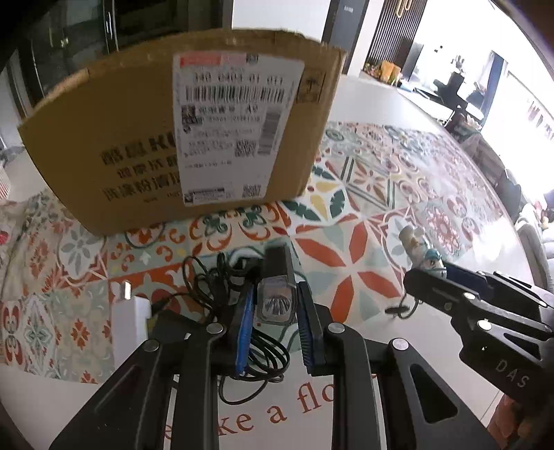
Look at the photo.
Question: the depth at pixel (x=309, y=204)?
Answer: approximately 22.3 centimeters

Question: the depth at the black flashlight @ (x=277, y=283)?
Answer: approximately 11.4 centimeters

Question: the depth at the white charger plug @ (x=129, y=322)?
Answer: approximately 11.2 centimeters

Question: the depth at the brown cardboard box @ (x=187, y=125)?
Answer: approximately 11.1 centimeters

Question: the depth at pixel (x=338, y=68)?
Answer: approximately 10.2 centimeters

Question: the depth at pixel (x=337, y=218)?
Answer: approximately 21.9 centimeters

